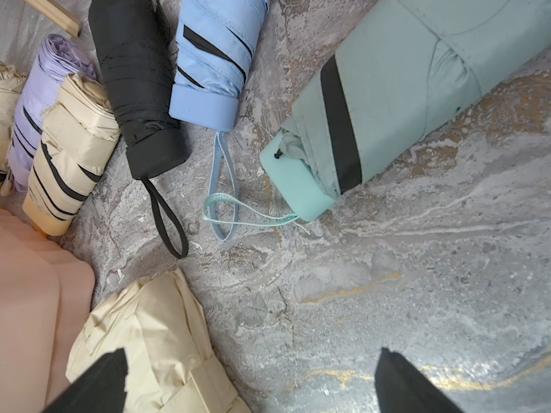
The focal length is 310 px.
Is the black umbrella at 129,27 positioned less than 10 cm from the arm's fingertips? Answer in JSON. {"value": false}
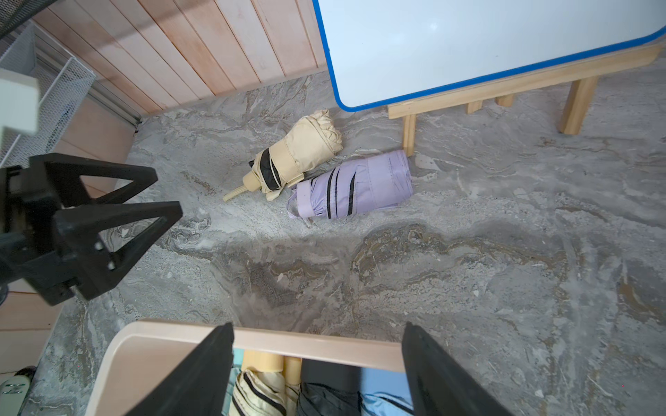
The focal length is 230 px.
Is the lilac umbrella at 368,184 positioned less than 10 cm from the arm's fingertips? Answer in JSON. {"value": false}
